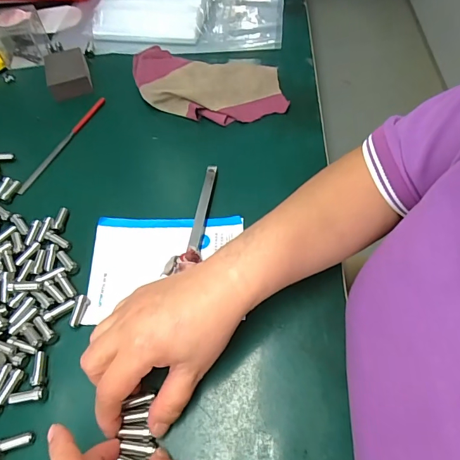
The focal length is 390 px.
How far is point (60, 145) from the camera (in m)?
0.45
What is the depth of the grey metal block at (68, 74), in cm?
51.3
